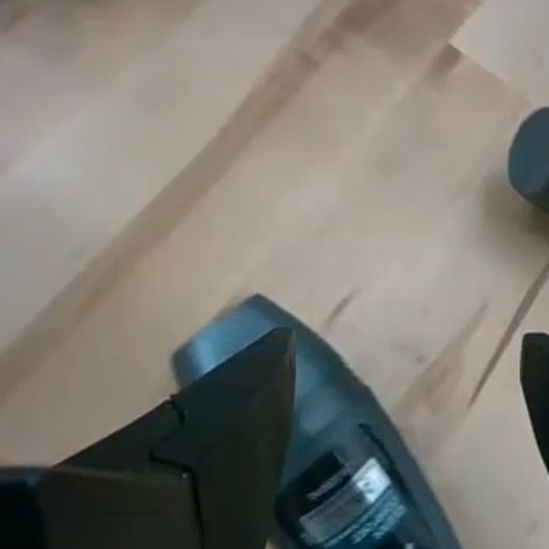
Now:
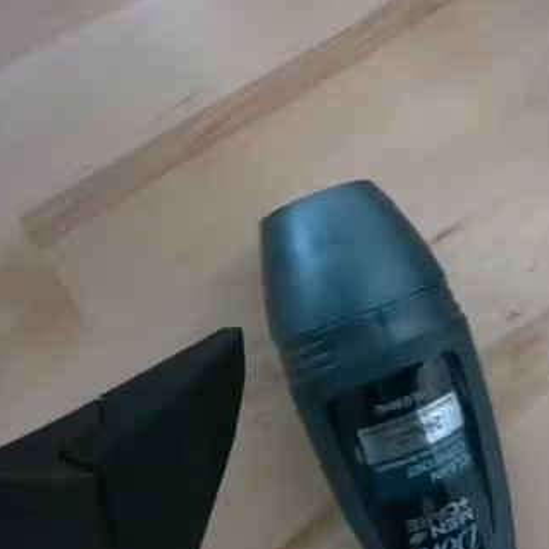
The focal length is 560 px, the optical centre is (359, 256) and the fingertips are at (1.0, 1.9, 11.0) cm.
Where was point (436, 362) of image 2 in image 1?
[354, 434]
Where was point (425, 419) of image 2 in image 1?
[357, 487]
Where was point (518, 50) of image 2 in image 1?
[364, 120]
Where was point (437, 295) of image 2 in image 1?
[340, 377]
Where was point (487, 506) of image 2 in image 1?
[433, 543]
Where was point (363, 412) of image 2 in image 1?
[300, 502]
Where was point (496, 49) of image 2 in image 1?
[345, 124]
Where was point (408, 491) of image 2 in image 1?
out of view
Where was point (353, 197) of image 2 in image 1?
[247, 315]
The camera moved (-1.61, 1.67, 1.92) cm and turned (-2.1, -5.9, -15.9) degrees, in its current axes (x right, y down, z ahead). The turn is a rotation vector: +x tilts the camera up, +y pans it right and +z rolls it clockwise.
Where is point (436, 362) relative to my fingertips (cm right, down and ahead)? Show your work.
Match in image 1: (354, 434)
Lens distortion: small
Without the rotation = (354, 434) rotated by (2.1, 5.9, 15.9) degrees = (365, 412)
Disparity in x = 365 - 436 = -71 px
Pixels from centre = 365 - 359 = 6 px
Depth = (focal length × move right - pixels from centre × move ahead) / disparity = (560 × (-1.61) - 6 × 1.92) / (-71) = (-901.6 - 11.52) / (-71) = -913.12 / (-71) = 12.9 cm
Right of the camera = (x - centre x) × depth / focal length = (436 - 359) × 12.9 / 560 = 1.8 cm
Down from the camera = (y - centre y) × depth / focal length = (362 - 256) × 12.9 / 560 = 2.4 cm
Offset = (right, down, depth) - fingertips = (1.8, 2.4, 12.9) - (1.0, 1.9, 11.0) = (0.8, 0.5, 1.9) cm
Would closing now pinch that exact spot? no
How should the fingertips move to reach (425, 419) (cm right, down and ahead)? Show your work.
Match in image 1: (357, 487)
Lens distortion: small
Without the rotation = (357, 487) rotated by (2.1, 5.9, 15.9) degrees = (354, 462)
Disparity in x = 354 - 425 = -71 px
Pixels from centre = 354 - 359 = -5 px
Depth = (focal length × move right - pixels from centre × move ahead) / disparity = (560 × (-1.61) - (-5) × 1.92) / (-71) = (-901.6 - (-9.6)) / (-71) = -892 / (-71) = 12.6 cm
Right of the camera = (x - centre x) × depth / focal length = (425 - 359) × 12.6 / 560 = 1.5 cm
Down from the camera = (y - centre y) × depth / focal length = (419 - 256) × 12.6 / 560 = 3.7 cm
Offset = (right, down, depth) - fingertips = (1.5, 3.7, 12.6) - (1.0, 1.9, 11.0) = (0.5, 1.8, 1.6) cm
Would closing now pinch that exact spot? no
